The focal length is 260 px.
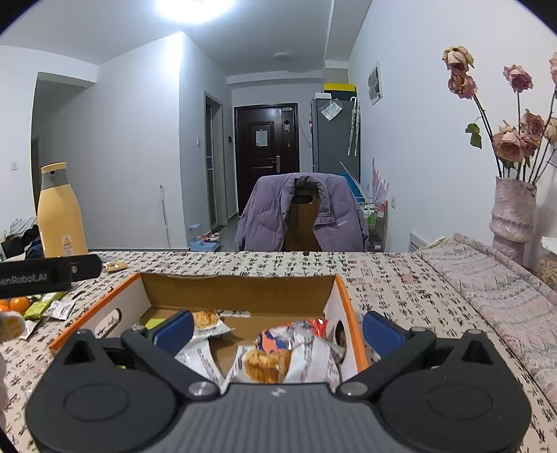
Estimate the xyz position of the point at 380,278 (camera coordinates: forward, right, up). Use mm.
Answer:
(502, 207, -55)

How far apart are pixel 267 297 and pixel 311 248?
846mm

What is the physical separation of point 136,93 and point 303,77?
9.139 feet

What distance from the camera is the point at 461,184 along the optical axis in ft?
2.767

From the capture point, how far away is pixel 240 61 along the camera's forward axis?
3.192 metres

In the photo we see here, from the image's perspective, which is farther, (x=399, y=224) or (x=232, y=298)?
(x=399, y=224)

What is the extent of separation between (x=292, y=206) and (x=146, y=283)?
2.894 feet

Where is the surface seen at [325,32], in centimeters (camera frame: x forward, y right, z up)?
(224.9, 55.9, 263.8)

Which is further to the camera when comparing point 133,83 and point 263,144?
point 263,144

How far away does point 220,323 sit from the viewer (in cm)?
33.9

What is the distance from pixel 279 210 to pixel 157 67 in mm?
2518

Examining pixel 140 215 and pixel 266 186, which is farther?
pixel 140 215

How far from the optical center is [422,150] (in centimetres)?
117.7

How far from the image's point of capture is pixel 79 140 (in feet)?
7.924

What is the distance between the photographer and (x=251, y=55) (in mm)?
2988

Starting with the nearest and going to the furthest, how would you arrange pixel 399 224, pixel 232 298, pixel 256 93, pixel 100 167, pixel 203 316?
pixel 203 316 < pixel 232 298 < pixel 399 224 < pixel 100 167 < pixel 256 93

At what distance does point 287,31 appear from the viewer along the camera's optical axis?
2278 millimetres

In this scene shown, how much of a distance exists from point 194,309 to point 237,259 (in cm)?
24.5

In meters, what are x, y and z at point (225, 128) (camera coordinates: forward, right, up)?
(3.909, -0.895, 2.053)

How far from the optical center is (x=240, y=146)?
439.8cm

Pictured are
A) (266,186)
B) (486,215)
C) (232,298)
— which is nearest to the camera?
(232,298)

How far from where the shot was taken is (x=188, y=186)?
2.776 meters

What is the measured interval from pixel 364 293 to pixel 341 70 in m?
3.654
